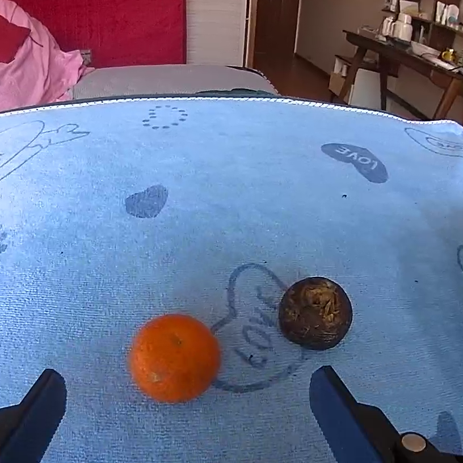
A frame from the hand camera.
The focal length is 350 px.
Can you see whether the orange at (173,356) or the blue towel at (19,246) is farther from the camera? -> The blue towel
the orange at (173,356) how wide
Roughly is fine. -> ~4 centimetres
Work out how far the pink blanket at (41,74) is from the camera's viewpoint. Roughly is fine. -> ~130 centimetres
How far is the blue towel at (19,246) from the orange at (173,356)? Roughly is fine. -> ~14 centimetres
